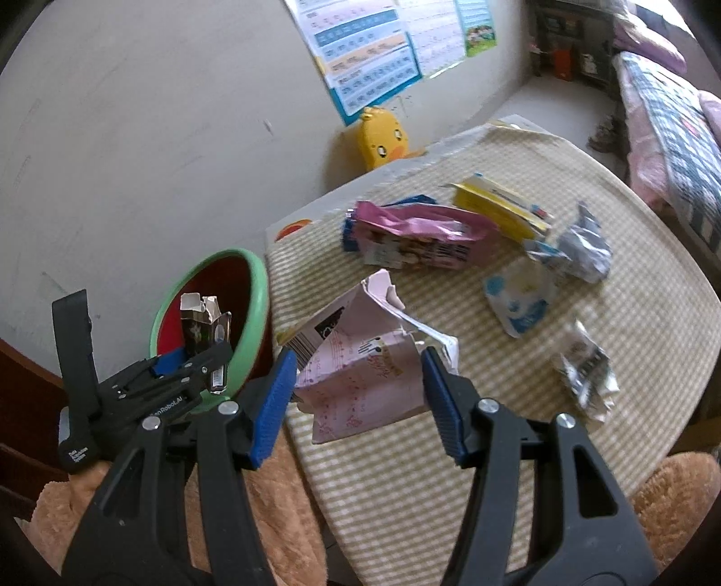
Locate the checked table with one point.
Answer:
(653, 315)

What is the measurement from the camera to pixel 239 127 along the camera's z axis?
498 millimetres

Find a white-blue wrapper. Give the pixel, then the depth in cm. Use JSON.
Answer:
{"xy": [517, 302], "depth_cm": 22.5}

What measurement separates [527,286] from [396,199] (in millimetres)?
221

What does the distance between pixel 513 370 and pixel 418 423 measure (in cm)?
9.8

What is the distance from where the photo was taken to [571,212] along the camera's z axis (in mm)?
268

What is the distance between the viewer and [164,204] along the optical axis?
46.3 cm

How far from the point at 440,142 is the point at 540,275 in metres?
0.316

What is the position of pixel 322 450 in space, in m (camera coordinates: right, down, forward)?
(-0.034, 0.159, 0.226)

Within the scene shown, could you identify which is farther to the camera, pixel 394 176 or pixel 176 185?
pixel 176 185

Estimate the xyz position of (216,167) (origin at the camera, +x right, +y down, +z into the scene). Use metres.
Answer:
(-0.312, -0.251, 0.510)

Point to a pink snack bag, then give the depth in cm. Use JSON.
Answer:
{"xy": [418, 238], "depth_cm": 26.5}

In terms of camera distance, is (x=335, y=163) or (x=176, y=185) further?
(x=335, y=163)

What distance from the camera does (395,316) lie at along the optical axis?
0.124 meters

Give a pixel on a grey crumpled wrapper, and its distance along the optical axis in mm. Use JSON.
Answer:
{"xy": [581, 248], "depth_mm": 194}

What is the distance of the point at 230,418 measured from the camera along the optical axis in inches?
2.73

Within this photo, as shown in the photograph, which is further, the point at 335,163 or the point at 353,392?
the point at 335,163

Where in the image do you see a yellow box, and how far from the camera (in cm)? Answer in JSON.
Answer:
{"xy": [500, 208], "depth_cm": 25.7}

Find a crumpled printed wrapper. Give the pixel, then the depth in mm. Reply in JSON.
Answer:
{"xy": [586, 374], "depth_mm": 164}

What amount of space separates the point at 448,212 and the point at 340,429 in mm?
233

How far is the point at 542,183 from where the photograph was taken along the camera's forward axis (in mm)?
306

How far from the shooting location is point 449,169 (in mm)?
377

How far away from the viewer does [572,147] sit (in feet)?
1.042
